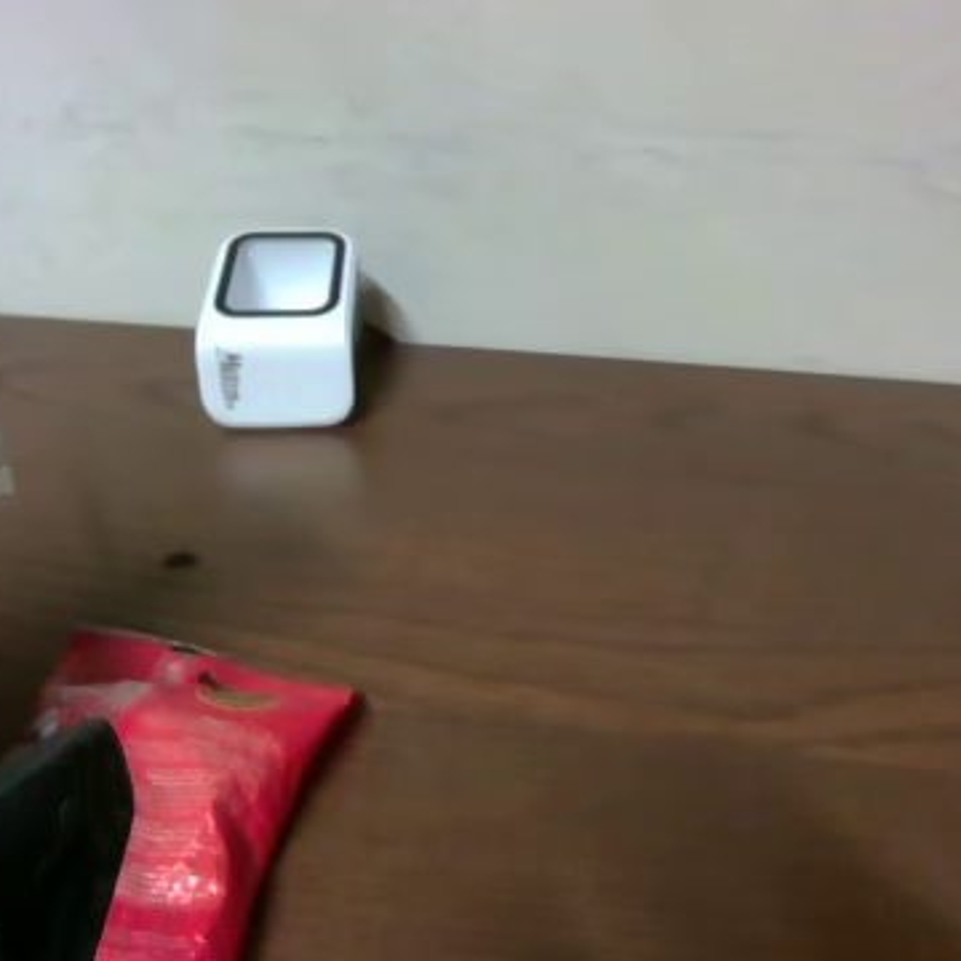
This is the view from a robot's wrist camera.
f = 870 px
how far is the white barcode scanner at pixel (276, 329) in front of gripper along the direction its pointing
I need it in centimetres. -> 39.6 cm
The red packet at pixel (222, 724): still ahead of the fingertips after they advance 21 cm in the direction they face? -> no
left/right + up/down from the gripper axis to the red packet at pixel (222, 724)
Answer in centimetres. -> left by 10.3 cm and down by 11.2 cm
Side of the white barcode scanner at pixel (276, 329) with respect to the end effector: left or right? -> left
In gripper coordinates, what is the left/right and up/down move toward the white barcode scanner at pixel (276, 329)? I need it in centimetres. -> left by 15.4 cm and down by 5.3 cm
